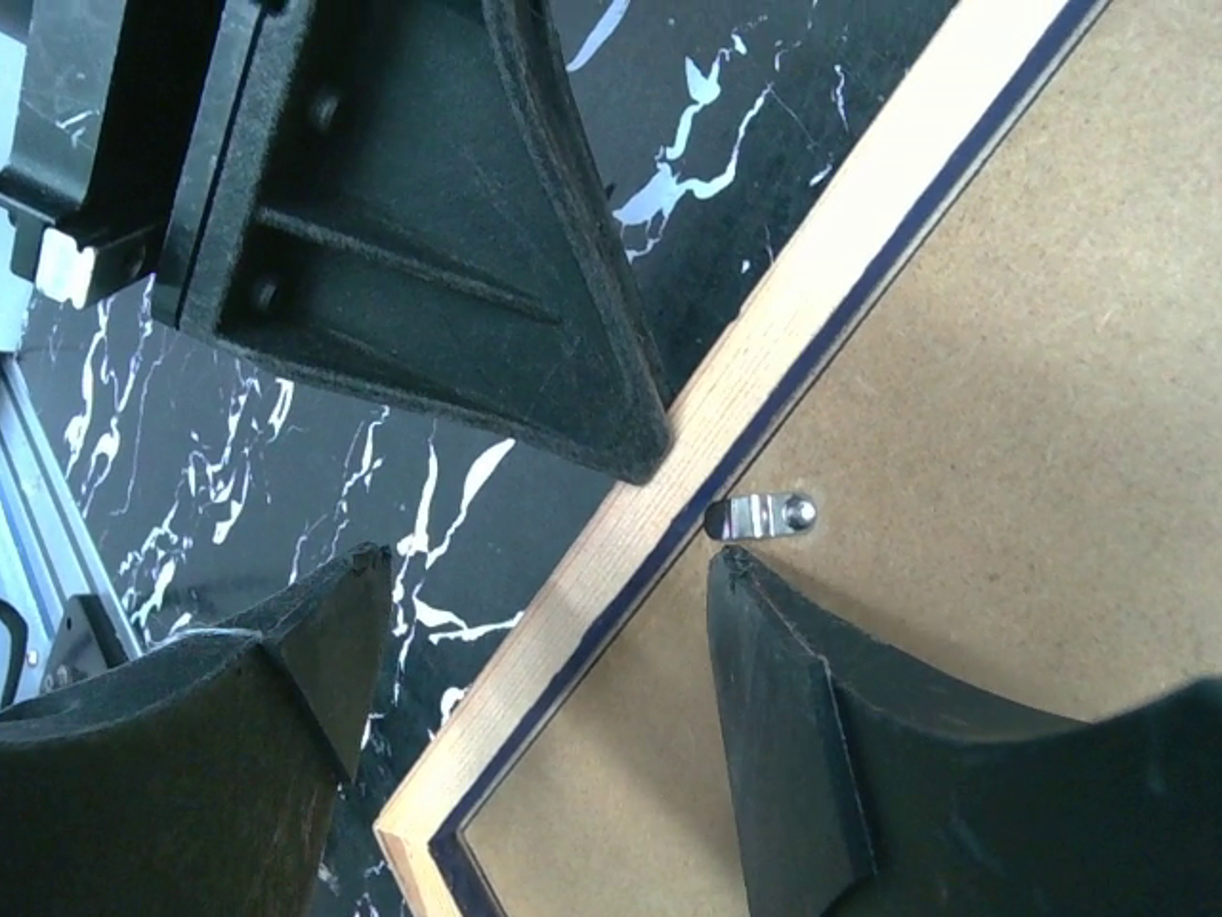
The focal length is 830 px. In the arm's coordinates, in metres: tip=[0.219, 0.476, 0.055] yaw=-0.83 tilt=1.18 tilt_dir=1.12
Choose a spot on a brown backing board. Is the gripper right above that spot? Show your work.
Brown backing board: at (1087, 438)
Going straight down, the gripper lands at: (602, 567)
Error right in the image ≈ 0.082 m
Error up in the image ≈ 0.016 m
Image right, in the arm's axes = (cos(yaw), sin(yaw)) = (cos(-0.83), sin(-0.83)) = (0.675, -0.738)
Image up, in the arm's axes = (-sin(yaw), cos(yaw)) = (0.738, 0.675)
Move = error right * image right + error up * image up = 0.082 * (0.675, -0.738) + 0.016 * (0.738, 0.675) = (0.067, -0.050) m
New position = tip + move = (0.219, 0.476) + (0.067, -0.050) = (0.286, 0.426) m
Distance to move = sqrt(0.067^2 + (-0.050)^2) = 0.084 m
Lined up (within 0.02 m)? 0.084 >= 0.02, so no
